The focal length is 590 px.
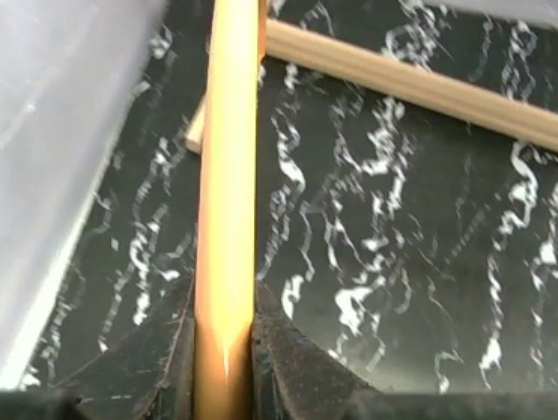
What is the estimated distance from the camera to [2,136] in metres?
0.41

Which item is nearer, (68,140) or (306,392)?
(306,392)

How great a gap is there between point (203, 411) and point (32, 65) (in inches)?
15.26

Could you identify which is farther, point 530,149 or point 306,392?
point 530,149

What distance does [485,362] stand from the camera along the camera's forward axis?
1.691 ft

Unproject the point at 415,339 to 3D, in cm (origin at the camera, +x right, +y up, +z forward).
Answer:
(11.8, -11.2, 51.9)

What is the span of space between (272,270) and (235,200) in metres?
0.42

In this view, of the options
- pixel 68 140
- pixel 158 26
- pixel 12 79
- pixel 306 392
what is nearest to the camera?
pixel 306 392

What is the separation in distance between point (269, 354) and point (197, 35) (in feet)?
1.89

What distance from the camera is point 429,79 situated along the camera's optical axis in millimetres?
574

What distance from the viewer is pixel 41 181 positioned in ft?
1.61

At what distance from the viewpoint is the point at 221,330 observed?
0.364 feet

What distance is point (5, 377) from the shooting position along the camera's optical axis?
1.627 ft

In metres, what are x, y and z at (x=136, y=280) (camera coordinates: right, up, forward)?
(-0.129, -0.064, 0.525)

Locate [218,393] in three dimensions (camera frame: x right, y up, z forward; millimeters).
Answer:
(-11, -34, 107)

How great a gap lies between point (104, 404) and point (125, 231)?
48.7 centimetres

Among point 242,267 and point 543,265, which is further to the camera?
point 543,265

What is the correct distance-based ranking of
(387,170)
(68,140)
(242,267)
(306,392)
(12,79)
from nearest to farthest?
(306,392) → (242,267) → (12,79) → (68,140) → (387,170)

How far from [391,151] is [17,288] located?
371 mm

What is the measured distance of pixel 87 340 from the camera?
1.655 ft

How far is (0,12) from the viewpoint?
1.211 ft

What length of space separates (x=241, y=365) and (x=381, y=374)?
42.3cm

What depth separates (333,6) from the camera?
25.38 inches
